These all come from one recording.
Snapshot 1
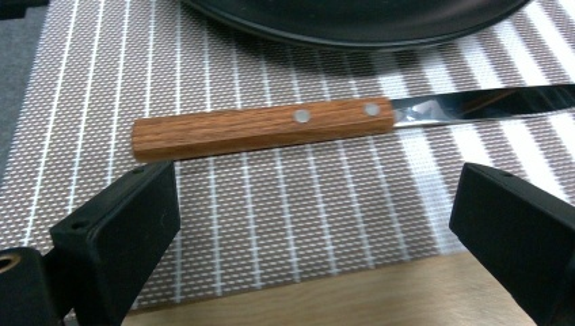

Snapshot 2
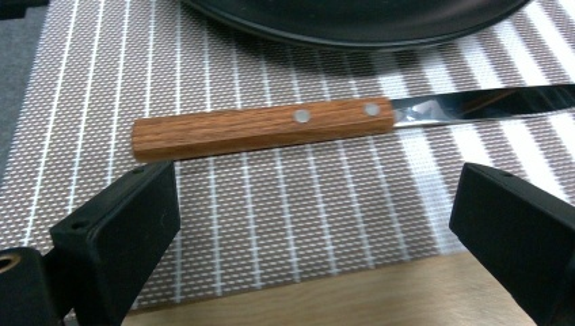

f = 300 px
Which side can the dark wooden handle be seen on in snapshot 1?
left
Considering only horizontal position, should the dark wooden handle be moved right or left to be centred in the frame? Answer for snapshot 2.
right
